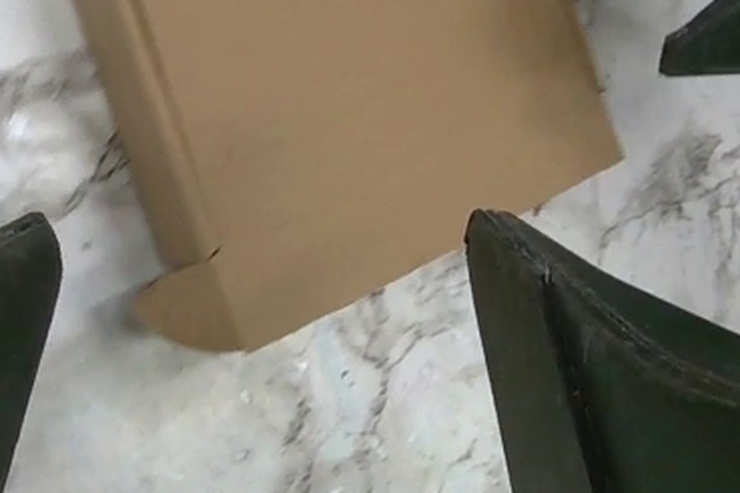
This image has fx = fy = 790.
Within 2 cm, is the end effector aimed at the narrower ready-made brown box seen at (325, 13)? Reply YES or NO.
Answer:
NO
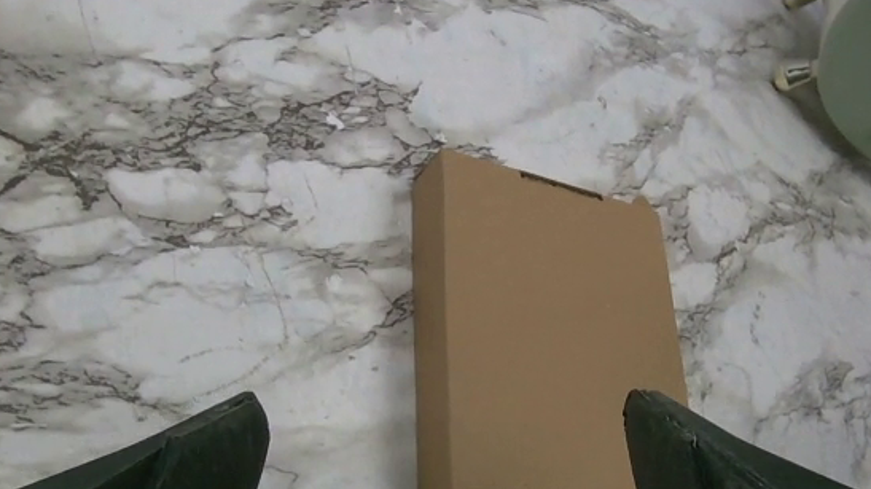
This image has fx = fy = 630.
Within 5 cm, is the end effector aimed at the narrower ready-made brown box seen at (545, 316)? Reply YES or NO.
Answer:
NO
